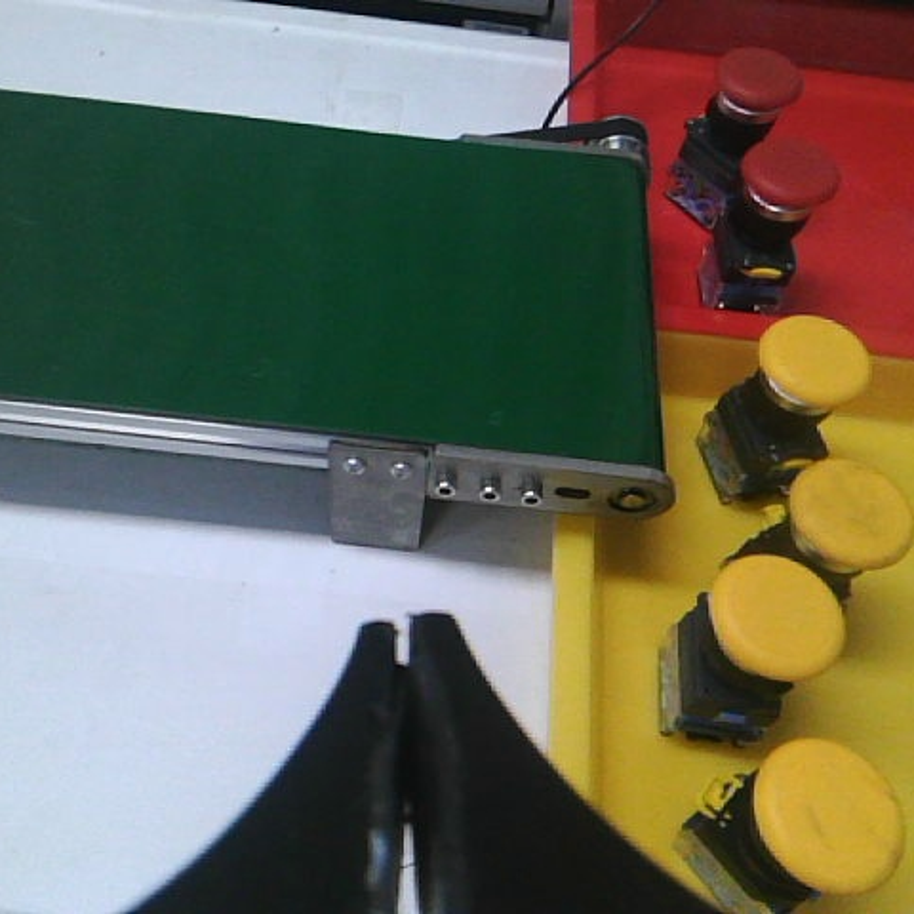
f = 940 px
Depth-wise, of the yellow-capped button at (831, 823) and the round red mushroom-capped button at (787, 172), the nearer is the yellow-capped button.
Width-wise, the round red mushroom-capped button at (787, 172) comes in at 3.7 centimeters.
